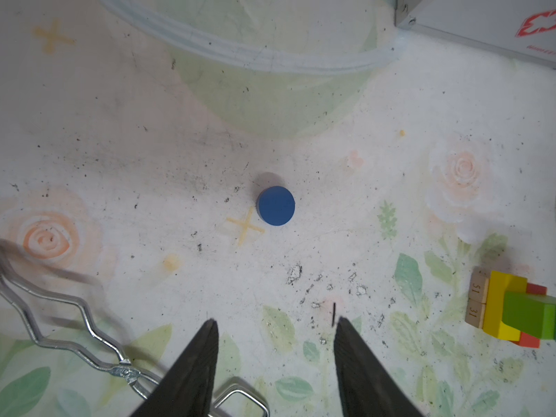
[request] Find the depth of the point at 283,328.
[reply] roughly 0.208 m
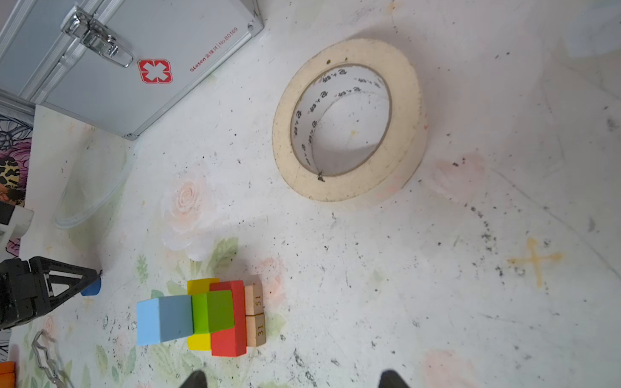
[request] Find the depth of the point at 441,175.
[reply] roughly 0.212 m
